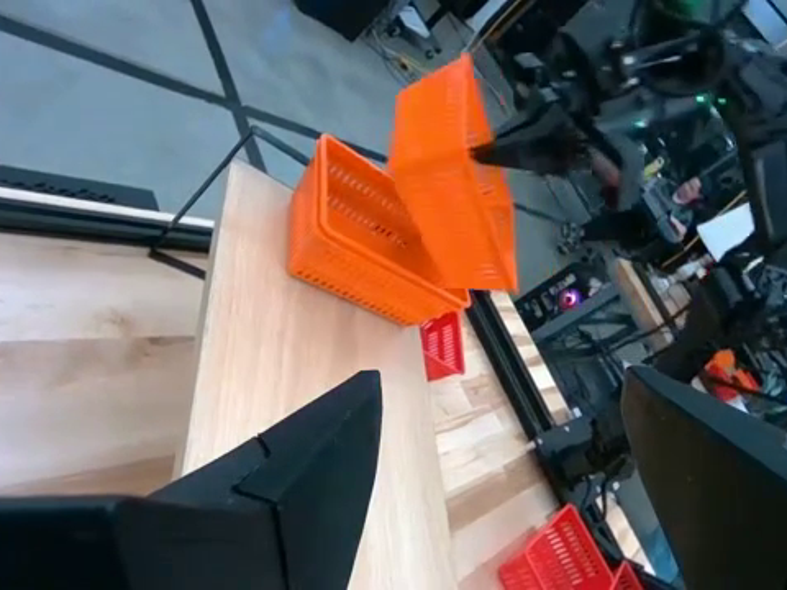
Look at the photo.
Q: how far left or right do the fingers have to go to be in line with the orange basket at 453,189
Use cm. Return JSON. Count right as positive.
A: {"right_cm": -1.1}
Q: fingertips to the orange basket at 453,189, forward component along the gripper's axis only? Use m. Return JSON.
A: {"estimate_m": 0.299}
